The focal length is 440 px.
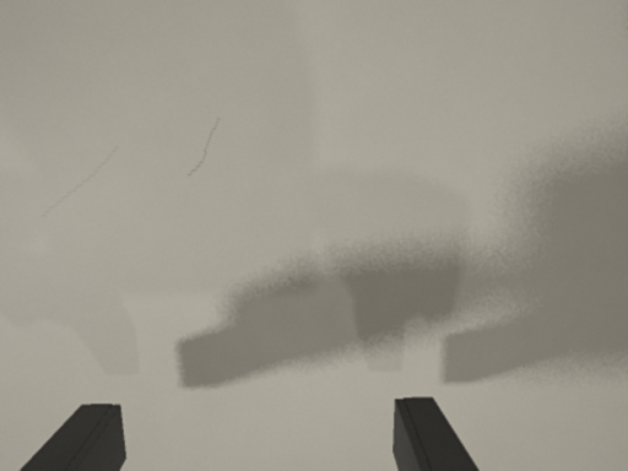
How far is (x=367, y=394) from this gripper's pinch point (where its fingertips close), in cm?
3.4

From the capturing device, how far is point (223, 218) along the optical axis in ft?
0.355

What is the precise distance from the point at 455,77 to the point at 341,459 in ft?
0.350

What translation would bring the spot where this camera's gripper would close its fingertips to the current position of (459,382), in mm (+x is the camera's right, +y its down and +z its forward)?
(52, -3, 21)

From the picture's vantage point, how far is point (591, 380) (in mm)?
122

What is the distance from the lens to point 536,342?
0.119 meters

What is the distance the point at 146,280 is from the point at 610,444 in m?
0.139

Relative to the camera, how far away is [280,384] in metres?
0.120

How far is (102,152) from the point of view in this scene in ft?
0.340

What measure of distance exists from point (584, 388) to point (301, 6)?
124 millimetres

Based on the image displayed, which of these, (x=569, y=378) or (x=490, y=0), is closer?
(x=490, y=0)

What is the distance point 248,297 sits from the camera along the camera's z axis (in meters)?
0.113

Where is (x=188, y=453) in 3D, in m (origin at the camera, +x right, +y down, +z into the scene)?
(-0.036, 0.062, 0.125)

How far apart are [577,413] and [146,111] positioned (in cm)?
14.0

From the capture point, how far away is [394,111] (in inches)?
4.05

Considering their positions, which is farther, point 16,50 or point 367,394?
point 367,394

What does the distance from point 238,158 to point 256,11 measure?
1.28 inches

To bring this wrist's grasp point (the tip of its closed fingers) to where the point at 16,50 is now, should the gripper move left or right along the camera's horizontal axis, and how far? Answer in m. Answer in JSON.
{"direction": "left", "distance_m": 0.054}

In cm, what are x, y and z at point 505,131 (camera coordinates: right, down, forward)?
(4.6, -2.5, 10.5)

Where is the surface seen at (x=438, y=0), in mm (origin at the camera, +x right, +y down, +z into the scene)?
(28, -52, 97)

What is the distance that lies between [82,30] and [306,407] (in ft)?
0.355

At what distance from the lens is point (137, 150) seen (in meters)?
0.104

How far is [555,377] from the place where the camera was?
121 millimetres
